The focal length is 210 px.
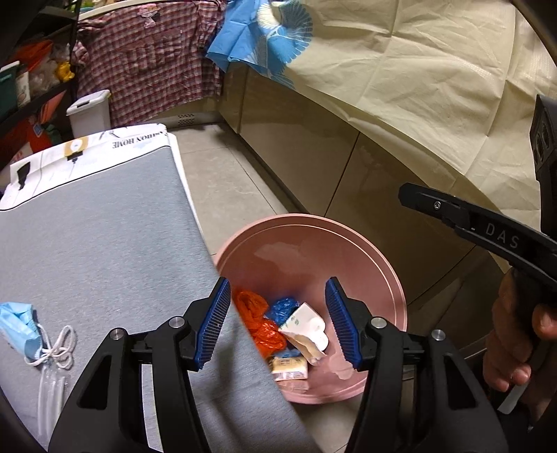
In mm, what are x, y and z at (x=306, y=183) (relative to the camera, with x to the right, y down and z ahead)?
(75, -118, 570)

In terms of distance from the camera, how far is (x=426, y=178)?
0.229 m

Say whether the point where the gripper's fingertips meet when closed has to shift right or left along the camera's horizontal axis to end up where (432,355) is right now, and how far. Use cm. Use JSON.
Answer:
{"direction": "right", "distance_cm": 5.4}

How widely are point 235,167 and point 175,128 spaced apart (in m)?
0.563

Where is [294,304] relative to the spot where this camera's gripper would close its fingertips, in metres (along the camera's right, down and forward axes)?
(0.032, 0.126, 0.294)

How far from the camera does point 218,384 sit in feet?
0.373

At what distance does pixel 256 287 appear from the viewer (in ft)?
1.193

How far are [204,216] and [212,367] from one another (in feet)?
1.896

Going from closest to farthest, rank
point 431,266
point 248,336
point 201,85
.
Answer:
point 248,336 < point 431,266 < point 201,85

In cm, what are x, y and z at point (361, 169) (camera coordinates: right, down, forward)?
(16.3, -11.4, 39.1)

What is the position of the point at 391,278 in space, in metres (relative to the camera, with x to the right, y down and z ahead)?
(0.158, 0.072, 0.266)

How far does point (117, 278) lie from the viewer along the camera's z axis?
0.152 metres

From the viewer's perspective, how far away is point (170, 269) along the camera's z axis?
0.551 ft

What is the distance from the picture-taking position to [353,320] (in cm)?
7.8

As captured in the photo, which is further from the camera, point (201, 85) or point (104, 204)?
point (201, 85)

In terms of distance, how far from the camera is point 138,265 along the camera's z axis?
0.165 m

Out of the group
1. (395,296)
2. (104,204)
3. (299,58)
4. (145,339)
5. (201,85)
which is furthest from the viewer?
(201,85)

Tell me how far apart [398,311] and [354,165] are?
29.3 cm

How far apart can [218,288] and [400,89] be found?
1.068 ft

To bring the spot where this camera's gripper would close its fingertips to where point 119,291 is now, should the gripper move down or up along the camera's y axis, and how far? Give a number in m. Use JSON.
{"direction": "down", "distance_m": 0.022}

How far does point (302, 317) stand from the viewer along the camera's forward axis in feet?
1.229

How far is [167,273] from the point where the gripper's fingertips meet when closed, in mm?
103

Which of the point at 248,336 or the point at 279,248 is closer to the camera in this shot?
the point at 248,336

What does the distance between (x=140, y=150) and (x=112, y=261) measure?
221 mm

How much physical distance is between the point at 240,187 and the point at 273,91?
1.202ft

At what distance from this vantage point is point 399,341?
6.1cm

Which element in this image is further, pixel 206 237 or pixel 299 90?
pixel 206 237
